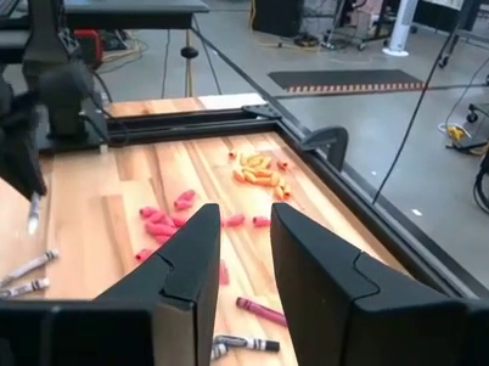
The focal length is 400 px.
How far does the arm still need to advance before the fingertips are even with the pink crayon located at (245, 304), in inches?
8
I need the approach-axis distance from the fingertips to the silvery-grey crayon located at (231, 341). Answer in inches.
7
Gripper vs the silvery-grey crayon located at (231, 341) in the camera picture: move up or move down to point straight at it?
down
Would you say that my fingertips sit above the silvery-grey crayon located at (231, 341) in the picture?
yes
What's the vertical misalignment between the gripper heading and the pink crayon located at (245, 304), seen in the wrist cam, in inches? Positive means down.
9
